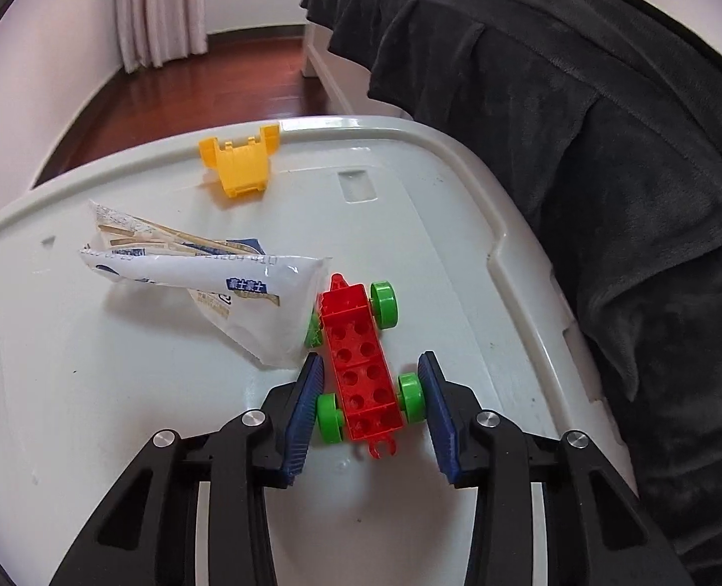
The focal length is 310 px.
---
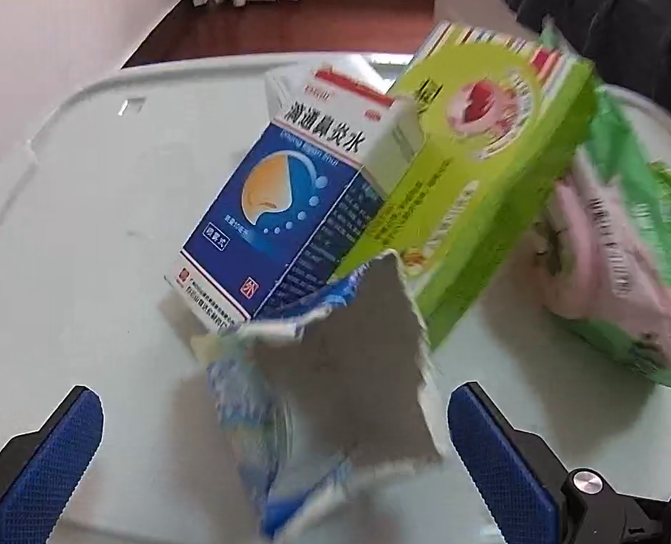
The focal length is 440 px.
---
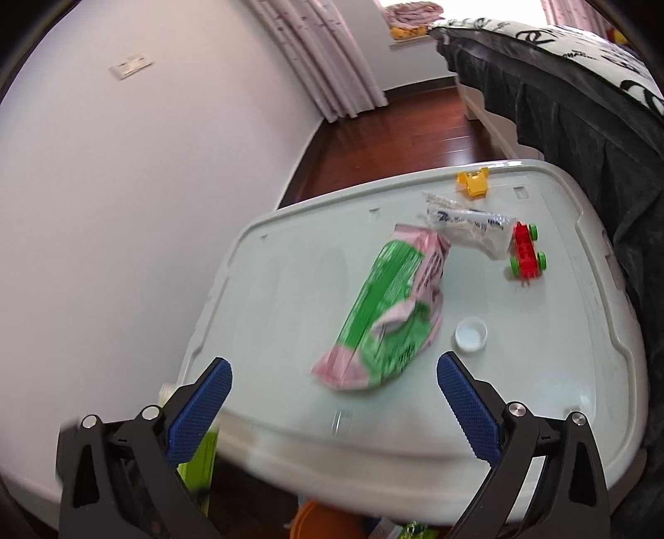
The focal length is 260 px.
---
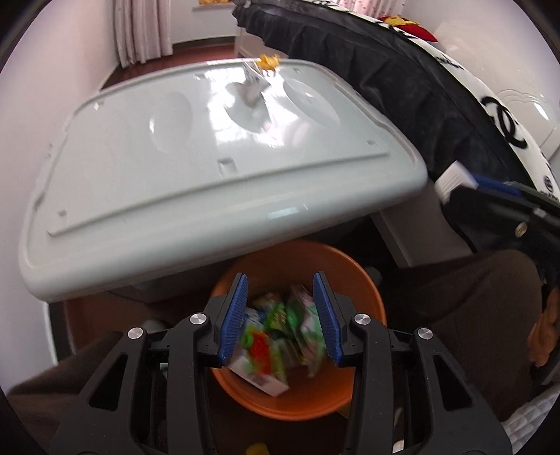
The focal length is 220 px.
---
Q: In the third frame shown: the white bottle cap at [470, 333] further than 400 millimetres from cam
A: no
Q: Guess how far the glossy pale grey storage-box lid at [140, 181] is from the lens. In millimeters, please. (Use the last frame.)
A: approximately 206 millimetres
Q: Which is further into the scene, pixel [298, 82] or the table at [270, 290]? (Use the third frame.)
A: pixel [298, 82]
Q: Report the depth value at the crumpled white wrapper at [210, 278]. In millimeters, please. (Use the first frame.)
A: approximately 96 millimetres
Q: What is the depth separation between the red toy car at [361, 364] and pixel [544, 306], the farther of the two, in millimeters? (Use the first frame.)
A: approximately 40 millimetres
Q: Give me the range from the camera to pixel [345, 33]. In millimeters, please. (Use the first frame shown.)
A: approximately 373 millimetres
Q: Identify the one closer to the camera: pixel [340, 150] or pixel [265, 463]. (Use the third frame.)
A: pixel [265, 463]
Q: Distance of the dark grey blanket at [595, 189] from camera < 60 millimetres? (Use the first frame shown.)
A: no
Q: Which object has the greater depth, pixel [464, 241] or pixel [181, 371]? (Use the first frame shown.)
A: pixel [464, 241]
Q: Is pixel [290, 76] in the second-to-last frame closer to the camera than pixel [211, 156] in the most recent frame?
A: no
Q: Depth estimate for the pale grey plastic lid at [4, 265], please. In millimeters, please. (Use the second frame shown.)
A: approximately 207 millimetres
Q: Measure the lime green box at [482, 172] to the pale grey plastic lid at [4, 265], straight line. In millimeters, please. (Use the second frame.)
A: approximately 258 millimetres
